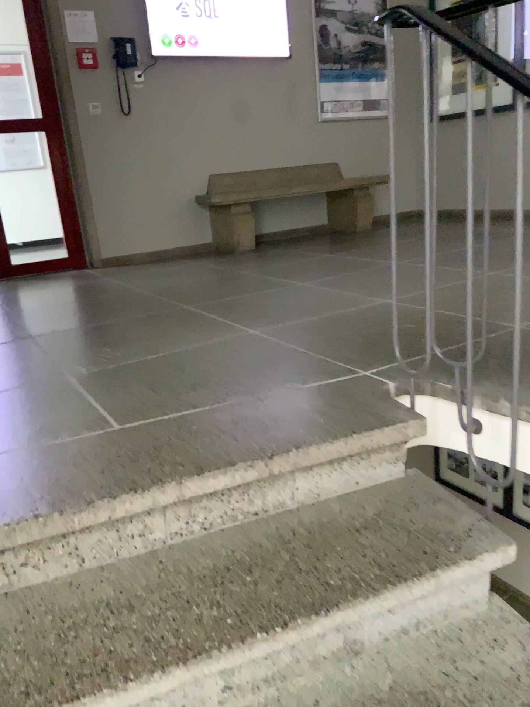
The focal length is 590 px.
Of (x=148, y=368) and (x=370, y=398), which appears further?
(x=148, y=368)

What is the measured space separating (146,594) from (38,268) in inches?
148

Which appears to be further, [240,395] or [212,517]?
[240,395]

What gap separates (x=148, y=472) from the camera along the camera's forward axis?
129cm

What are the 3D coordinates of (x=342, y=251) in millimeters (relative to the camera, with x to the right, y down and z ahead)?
(550, -721, 4176)

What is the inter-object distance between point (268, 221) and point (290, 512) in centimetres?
386

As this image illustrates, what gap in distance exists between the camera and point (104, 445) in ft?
4.74

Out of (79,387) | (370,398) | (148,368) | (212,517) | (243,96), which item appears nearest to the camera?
(212,517)

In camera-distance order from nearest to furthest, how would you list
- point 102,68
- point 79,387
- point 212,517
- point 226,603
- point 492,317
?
1. point 226,603
2. point 212,517
3. point 492,317
4. point 79,387
5. point 102,68

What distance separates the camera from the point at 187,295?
3.18 meters

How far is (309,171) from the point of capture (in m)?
4.96

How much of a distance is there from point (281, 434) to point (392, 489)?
30 cm

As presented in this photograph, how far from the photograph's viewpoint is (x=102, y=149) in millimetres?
4444

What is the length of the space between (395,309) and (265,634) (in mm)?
1574

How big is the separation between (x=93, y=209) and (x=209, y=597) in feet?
12.7

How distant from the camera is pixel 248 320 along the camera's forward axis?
8.27ft

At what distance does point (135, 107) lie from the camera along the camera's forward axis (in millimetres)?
4496

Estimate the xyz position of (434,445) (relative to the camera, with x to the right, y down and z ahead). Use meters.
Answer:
(0.49, 0.27, 1.72)

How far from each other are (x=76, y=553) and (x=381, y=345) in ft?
4.02

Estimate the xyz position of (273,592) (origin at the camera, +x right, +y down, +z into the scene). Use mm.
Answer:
(16, 459, 1143)

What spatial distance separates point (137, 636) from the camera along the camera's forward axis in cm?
106

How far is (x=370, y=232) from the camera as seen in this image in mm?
4930
